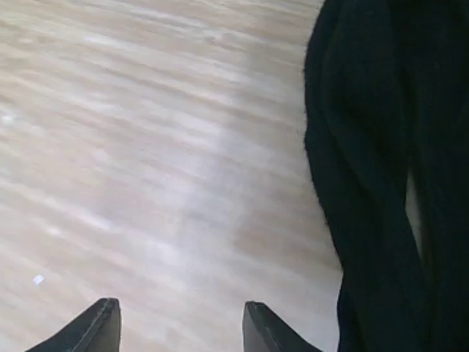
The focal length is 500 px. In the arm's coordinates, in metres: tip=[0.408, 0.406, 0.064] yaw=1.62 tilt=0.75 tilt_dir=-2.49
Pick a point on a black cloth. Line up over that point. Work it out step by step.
Black cloth: pixel (446, 76)
Where the gripper would land: (230, 271)
Gap right in the image: about 0.062 m
Gap up in the image: about 0.067 m
Image right, in the arm's axes = (cos(yaw), sin(yaw)) = (cos(1.62), sin(1.62)) = (-0.049, 0.999)
Image up, in the arm's axes = (-sin(yaw), cos(yaw)) = (-0.999, -0.049)
Move = gap right * image right + gap up * image up = 0.062 * (-0.049, 0.999) + 0.067 * (-0.999, -0.049) = (-0.070, 0.059) m
Goal = tip + move = (0.408, 0.406) + (-0.070, 0.059) = (0.338, 0.465) m
Length of the move = sqrt((-0.070)^2 + 0.059^2) = 0.092 m
Lined up already (within 0.02 m)? 0.092 >= 0.02, so no
